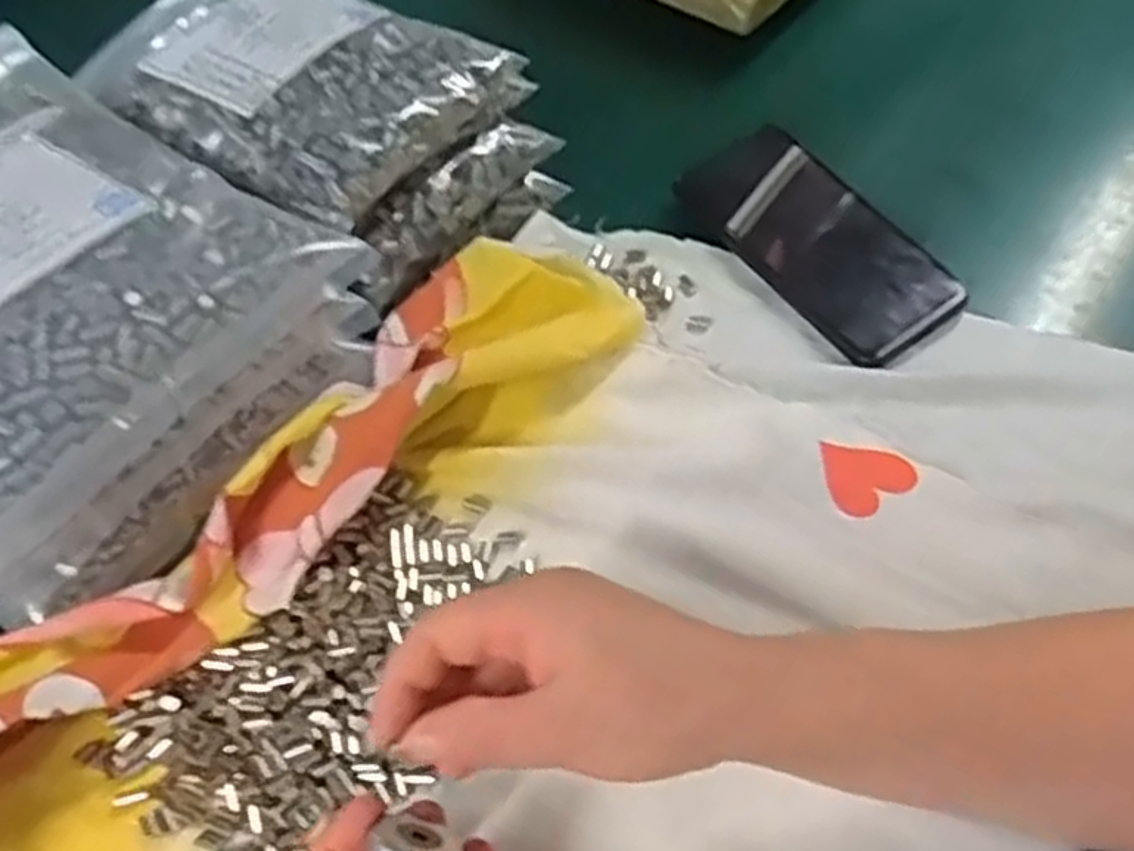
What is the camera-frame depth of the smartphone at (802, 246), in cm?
54.9
